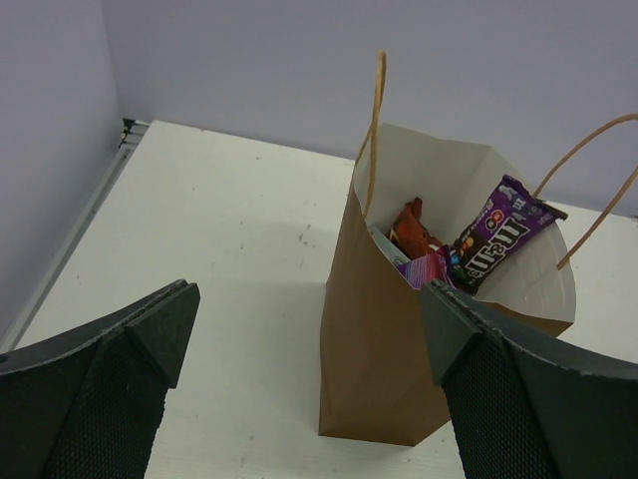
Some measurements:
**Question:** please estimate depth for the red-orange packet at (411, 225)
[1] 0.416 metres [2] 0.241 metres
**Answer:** 1

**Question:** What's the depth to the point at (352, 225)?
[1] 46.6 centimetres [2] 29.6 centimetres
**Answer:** 2

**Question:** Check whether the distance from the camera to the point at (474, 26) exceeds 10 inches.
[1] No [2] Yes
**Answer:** 2

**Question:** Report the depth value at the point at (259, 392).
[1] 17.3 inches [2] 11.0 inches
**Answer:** 1

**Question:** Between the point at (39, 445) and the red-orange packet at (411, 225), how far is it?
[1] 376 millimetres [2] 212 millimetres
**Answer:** 1

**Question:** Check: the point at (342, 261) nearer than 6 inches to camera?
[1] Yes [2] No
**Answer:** 2

